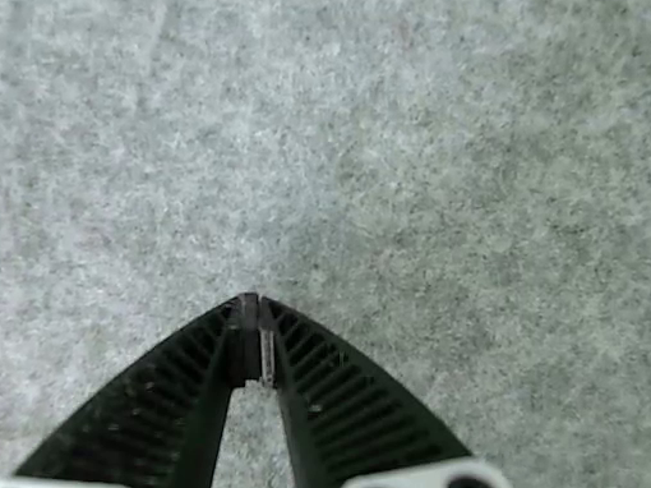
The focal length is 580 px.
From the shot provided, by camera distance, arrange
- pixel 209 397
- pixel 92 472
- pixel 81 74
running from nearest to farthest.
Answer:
pixel 92 472, pixel 209 397, pixel 81 74

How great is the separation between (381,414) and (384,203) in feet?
0.183

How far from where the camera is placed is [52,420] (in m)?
0.136

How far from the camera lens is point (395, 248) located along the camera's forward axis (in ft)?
0.449

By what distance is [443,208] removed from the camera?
13.7 cm

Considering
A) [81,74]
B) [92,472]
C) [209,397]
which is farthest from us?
[81,74]

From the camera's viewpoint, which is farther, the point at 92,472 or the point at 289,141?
the point at 289,141

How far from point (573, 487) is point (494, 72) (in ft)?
0.332

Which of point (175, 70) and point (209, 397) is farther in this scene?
point (175, 70)

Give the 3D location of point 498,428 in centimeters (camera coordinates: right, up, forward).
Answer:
(4.1, -4.4, 14.5)

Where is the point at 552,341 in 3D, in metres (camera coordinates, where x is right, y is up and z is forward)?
(0.053, -0.023, 0.143)

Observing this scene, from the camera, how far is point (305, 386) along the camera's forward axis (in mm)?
101

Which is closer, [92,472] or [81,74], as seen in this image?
[92,472]

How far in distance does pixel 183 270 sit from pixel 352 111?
0.176 ft

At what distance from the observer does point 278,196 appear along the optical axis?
0.133 metres

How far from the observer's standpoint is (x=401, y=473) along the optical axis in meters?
0.079

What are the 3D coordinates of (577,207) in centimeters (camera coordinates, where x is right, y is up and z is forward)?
(5.8, 0.9, 13.9)

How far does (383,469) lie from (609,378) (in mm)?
86

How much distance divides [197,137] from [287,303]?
0.144 ft

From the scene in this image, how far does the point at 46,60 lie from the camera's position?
0.125 m

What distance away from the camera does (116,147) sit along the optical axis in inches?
5.07

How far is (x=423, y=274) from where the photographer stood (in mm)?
138

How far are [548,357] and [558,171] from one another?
0.044 meters
